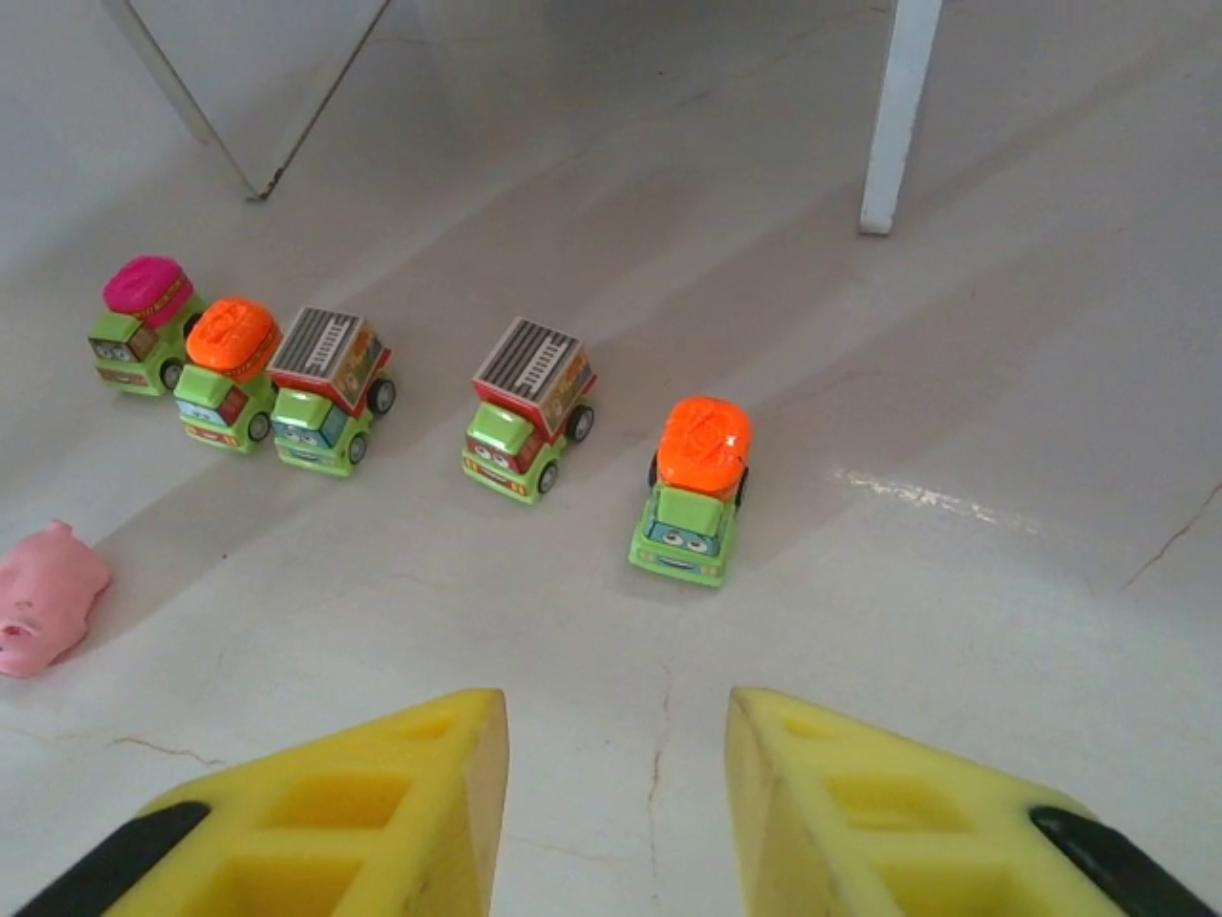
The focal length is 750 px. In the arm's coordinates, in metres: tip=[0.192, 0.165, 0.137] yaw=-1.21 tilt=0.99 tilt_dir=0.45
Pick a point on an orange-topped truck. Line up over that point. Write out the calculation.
Orange-topped truck: at (684, 533)
Spot straight below the gripper: (680, 811)
Error right in the image ≈ 0.006 m
Error up in the image ≈ 0.070 m
Image right, in the arm's axes = (cos(yaw), sin(yaw)) = (cos(-1.21), sin(-1.21)) = (0.353, -0.936)
Image up, in the arm's axes = (-sin(yaw), cos(yaw)) = (0.936, 0.353)
Move = error right × image right + error up × image up = 0.006 × (0.353, -0.936) + 0.070 × (0.936, 0.353) = (0.068, 0.019) m
Target = tip + move = (0.192, 0.165) + (0.068, 0.019) = (0.260, 0.184) m
Length of the move = √(0.068² + 0.019²) = 0.071 m
Lined up before moving (within 0.02 m)? 0.071 ≥ 0.02, so no
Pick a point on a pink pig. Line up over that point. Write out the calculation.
Pink pig: at (52, 581)
Spot straight below the gripper: (680, 811)
Error right in the image ≈ -0.200 m
Error up in the image ≈ 0.066 m
Image right, in the arm's axes = (cos(yaw), sin(yaw)) = (cos(-1.21), sin(-1.21)) = (0.353, -0.936)
Image up, in the arm's axes = (-sin(yaw), cos(yaw)) = (0.936, 0.353)
Move = error right × image right + error up × image up = -0.200 × (0.353, -0.936) + 0.066 × (0.936, 0.353) = (-0.009, 0.210) m
Target = tip + move = (0.192, 0.165) + (-0.009, 0.210) = (0.183, 0.375) m
Length of the move = √((-0.009)² + 0.210²) = 0.210 m
Lined up before moving (within 0.02 m)? 0.210 ≥ 0.02, so no
